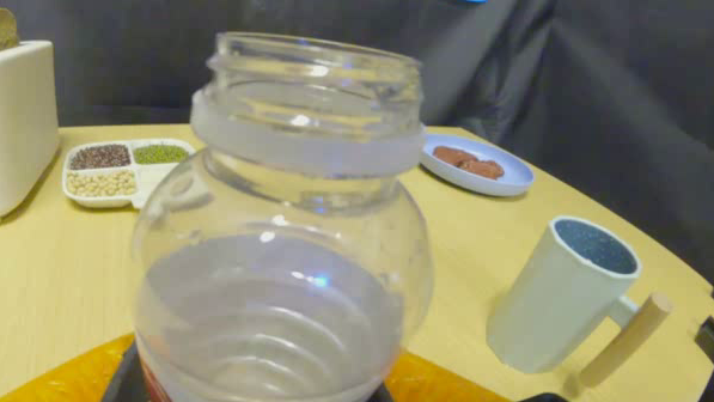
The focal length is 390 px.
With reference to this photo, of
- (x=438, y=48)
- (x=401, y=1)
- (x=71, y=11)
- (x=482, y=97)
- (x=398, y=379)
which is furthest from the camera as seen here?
(x=482, y=97)

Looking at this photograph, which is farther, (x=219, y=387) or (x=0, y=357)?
(x=0, y=357)

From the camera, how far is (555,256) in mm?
224

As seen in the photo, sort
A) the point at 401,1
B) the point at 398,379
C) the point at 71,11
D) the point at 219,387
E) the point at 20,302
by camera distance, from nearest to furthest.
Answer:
the point at 219,387, the point at 398,379, the point at 20,302, the point at 71,11, the point at 401,1

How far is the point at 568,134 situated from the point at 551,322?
1050 mm

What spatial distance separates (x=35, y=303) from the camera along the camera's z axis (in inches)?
7.10

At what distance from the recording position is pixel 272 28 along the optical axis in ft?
2.146

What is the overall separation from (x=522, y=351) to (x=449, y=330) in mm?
61

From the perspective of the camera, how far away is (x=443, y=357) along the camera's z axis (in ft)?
0.826

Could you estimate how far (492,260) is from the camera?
0.379 m

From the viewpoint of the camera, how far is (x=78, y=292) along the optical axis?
20.4 centimetres

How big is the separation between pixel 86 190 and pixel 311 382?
0.316m

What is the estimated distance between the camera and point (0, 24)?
21.7 cm

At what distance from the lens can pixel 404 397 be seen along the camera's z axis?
0.341 ft

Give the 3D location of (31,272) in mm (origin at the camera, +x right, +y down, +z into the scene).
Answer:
(-224, 63, 202)

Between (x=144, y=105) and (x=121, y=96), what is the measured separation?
4.8 cm

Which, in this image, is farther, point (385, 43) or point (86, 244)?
point (385, 43)

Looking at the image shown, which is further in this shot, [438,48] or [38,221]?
[438,48]

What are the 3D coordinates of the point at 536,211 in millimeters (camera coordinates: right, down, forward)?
(262, 18, 525)

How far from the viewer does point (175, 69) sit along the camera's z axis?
60.4 centimetres

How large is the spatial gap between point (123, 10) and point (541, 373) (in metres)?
0.779

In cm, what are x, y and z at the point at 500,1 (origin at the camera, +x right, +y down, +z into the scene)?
(44.1, -60.8, 90.8)

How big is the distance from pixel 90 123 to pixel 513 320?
710 mm
